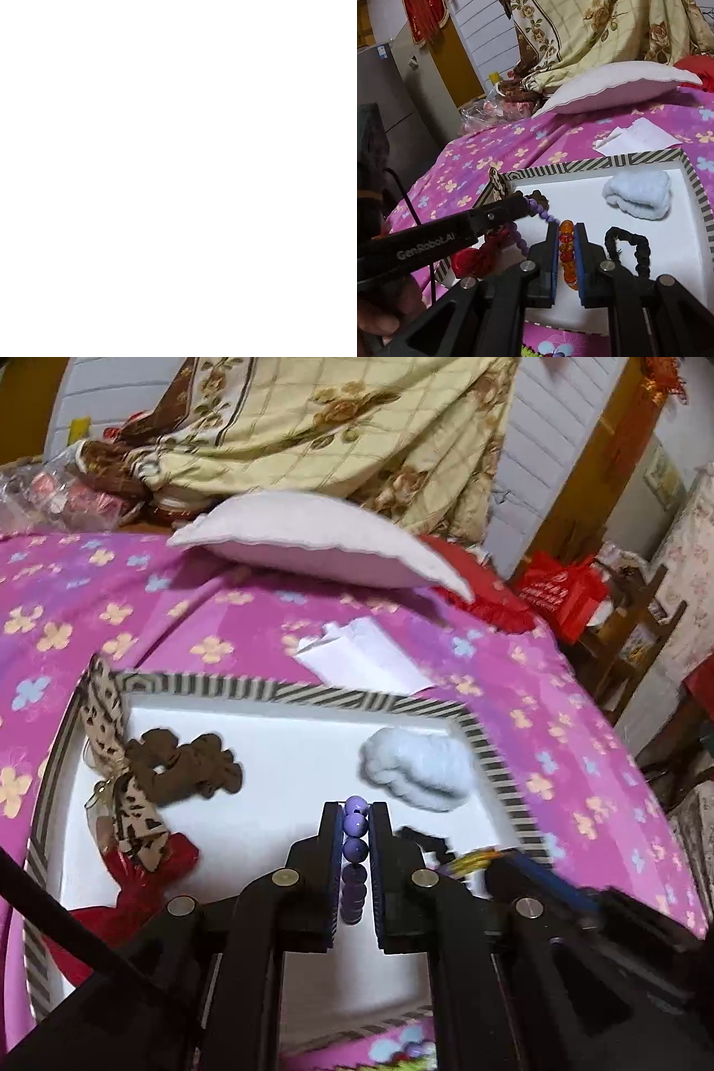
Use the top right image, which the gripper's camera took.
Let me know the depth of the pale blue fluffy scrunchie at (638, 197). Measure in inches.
Around 7.9in

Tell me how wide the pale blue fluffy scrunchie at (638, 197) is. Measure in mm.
Around 53mm

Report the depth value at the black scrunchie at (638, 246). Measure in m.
Around 0.181m

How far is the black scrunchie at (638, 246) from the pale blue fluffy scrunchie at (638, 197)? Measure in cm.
Around 5.4cm

